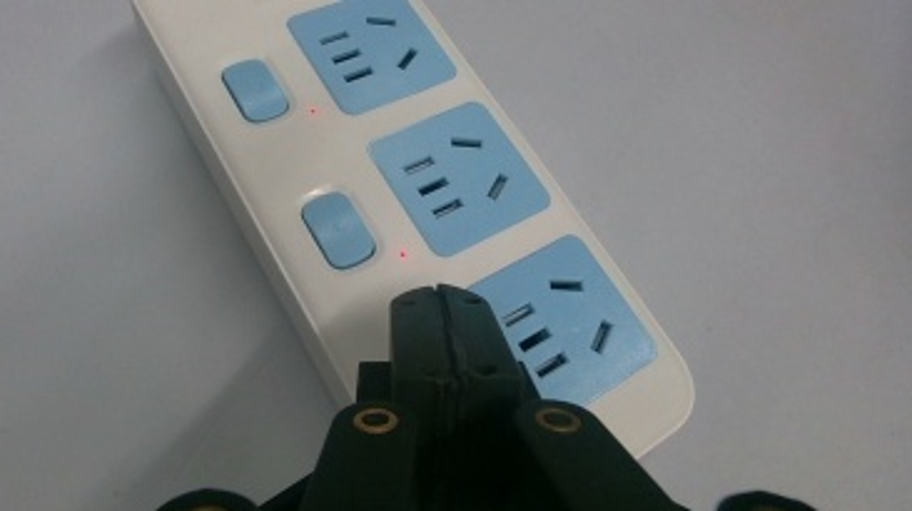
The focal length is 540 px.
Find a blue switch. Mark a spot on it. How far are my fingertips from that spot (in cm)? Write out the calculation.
Where the fingertips would meet: at (432, 335), depth ~ 11.4 cm
Blue switch: at (345, 240), depth ~ 12.0 cm
Ahead = object depth - fingertip depth = 12.0 - 11.4 = 0.6 cm
Right of the fingertips ~ -1.9 cm
Down from the fingertips ~ -2.1 cm
Distance = sqrt(ahead**2 + right**2 + down**2) = sqrt(0.6**2 + (-1.9)**2 + (-2.1)**2) = 2.9 cm
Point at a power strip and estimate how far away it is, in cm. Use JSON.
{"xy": [392, 193], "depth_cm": 12.5}
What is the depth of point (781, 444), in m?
0.151
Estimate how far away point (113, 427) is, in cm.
12.6
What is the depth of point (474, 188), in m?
0.129
